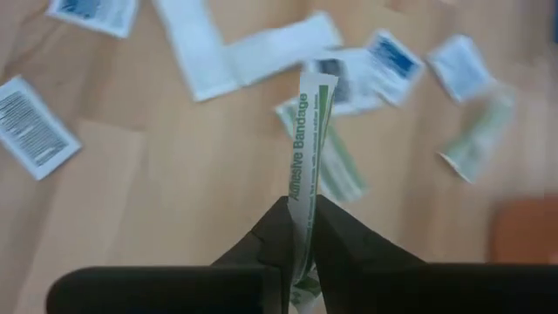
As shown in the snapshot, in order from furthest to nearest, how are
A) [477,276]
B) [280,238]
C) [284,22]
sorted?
[284,22] > [280,238] > [477,276]

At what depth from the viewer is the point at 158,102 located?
0.642ft

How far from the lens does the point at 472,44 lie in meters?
0.258

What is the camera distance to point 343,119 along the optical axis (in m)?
0.224

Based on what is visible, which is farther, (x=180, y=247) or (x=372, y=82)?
(x=372, y=82)

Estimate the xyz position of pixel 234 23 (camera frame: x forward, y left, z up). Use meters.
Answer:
(0.213, 0.031, 0.102)

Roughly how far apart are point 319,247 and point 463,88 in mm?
240

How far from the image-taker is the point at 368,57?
0.763ft

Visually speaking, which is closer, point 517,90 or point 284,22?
point 284,22

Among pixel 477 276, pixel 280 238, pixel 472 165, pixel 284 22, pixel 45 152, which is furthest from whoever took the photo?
pixel 472 165

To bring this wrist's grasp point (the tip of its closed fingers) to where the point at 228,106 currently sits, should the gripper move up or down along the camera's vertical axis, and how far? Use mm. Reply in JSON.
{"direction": "up", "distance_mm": 56}

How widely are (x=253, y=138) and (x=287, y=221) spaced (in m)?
0.133

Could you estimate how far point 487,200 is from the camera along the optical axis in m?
0.244

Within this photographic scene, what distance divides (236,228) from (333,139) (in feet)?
0.323

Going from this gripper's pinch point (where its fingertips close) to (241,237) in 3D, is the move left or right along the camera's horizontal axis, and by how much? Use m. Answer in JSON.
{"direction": "left", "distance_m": 0.035}

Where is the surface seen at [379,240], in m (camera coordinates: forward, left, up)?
(0.069, -0.025, -0.020)

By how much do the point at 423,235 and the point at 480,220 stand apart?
0.193ft

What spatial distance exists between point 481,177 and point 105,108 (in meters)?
0.305

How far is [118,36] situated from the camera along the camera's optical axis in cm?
19.4

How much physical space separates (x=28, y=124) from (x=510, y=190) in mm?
378

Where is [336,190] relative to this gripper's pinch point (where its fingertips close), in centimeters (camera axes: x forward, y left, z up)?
(10.7, -3.5, -0.6)

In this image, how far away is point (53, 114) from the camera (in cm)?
18.2

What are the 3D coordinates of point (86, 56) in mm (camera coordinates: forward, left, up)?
(189, 128, 69)

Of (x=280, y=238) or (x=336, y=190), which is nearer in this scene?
(x=280, y=238)

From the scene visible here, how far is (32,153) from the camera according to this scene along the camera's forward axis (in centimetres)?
17.7

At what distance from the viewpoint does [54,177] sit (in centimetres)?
17.8

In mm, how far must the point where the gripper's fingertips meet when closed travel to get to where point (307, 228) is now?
21
